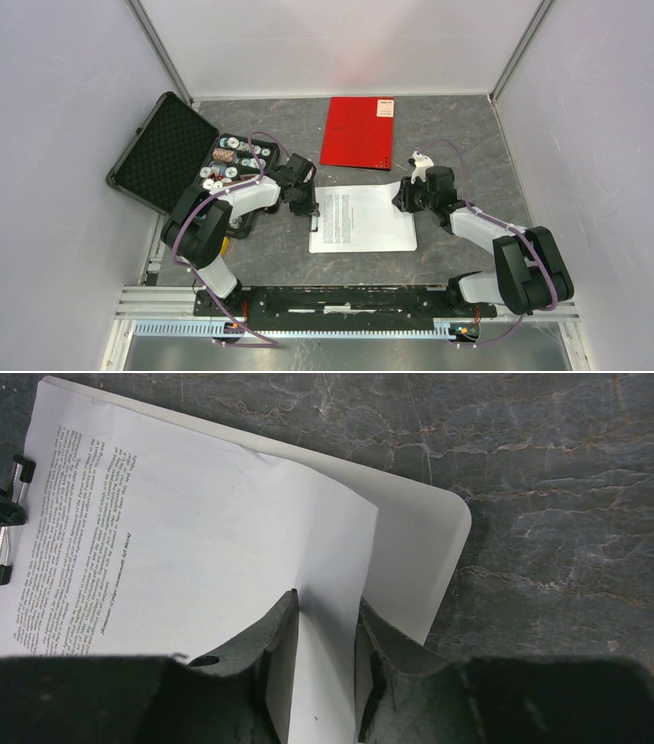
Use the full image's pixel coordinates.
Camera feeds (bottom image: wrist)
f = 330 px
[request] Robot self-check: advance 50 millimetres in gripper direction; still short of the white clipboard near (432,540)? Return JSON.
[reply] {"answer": false}
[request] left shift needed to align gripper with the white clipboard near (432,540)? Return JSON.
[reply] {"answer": false}
